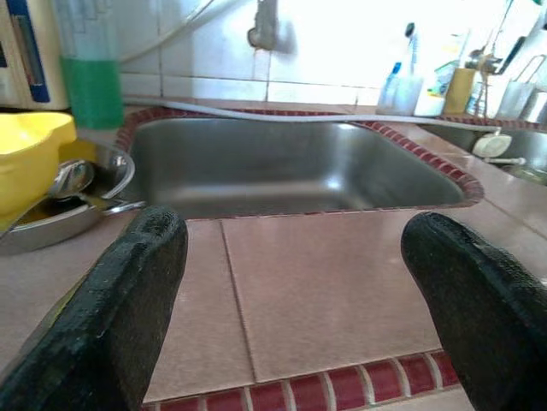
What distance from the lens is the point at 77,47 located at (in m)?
0.374

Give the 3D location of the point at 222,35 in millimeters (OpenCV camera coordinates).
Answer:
(-89, -286, 576)

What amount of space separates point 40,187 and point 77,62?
0.711 ft

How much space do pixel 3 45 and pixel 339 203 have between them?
20.58 inches

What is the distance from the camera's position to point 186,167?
1.873 ft

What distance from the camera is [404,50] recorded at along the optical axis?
572 mm

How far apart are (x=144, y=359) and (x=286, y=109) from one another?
590 mm

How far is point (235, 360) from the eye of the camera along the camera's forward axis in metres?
0.169

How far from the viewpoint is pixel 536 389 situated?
0.191 ft

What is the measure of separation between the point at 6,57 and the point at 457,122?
709mm

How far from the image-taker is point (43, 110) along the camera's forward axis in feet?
1.348

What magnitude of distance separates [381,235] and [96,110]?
35.9 centimetres

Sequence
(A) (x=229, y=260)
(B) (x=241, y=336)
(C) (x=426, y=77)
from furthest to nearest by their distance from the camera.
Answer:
1. (C) (x=426, y=77)
2. (A) (x=229, y=260)
3. (B) (x=241, y=336)

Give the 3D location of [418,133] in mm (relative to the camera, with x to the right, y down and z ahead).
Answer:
(241, -120, 574)

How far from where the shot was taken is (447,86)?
669 mm

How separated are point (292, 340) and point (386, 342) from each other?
5.3 cm

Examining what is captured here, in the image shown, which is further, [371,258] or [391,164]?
[391,164]

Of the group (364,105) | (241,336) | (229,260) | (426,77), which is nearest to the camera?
(241,336)

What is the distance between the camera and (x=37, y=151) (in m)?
0.227

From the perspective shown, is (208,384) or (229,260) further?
(229,260)

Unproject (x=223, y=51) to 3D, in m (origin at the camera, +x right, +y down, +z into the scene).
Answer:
(-0.090, -0.264, 0.589)

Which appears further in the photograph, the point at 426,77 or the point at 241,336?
the point at 426,77

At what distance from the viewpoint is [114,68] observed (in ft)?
1.335
